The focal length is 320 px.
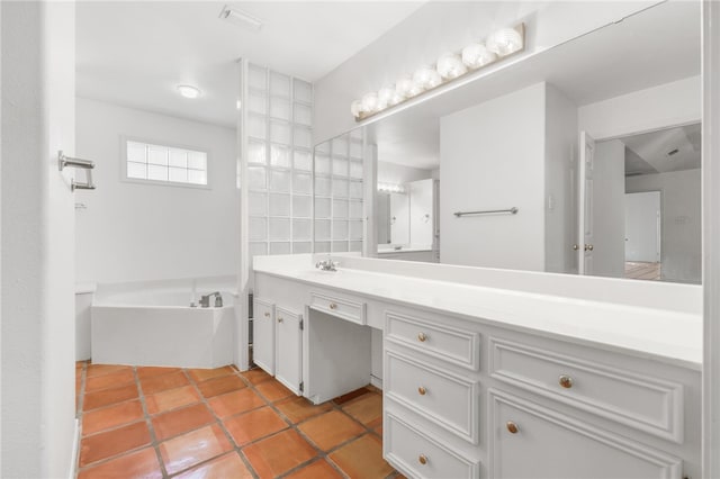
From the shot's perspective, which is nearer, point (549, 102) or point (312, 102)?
point (549, 102)

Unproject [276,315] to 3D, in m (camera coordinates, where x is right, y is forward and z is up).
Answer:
(-0.57, 2.17, -0.52)

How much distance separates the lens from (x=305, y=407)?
6.23 ft

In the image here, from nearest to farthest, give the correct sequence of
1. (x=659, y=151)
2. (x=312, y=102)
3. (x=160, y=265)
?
(x=659, y=151) < (x=312, y=102) < (x=160, y=265)

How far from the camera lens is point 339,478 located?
1.34m

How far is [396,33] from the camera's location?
205 cm

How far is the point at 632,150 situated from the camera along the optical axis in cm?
112

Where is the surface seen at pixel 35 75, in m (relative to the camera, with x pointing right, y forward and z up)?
(-0.64, 0.63, 0.32)

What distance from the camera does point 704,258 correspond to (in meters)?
0.54

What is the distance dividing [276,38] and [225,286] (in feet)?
9.07

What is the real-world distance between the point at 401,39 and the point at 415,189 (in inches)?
39.1

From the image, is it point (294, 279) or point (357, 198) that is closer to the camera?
point (294, 279)

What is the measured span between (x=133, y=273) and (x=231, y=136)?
6.42ft

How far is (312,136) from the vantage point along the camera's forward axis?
284 centimetres

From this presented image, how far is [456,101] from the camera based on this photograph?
65.3 inches

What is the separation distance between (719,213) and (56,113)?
1.42m

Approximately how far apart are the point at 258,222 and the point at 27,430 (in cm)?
200

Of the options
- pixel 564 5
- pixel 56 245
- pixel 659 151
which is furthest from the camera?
pixel 564 5

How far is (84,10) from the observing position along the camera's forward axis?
6.24 ft

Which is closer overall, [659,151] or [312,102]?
[659,151]

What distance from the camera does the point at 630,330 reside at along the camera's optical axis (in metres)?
0.85

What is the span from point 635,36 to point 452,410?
1.48 metres

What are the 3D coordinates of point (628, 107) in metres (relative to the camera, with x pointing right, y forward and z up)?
(0.95, 1.13, 0.47)
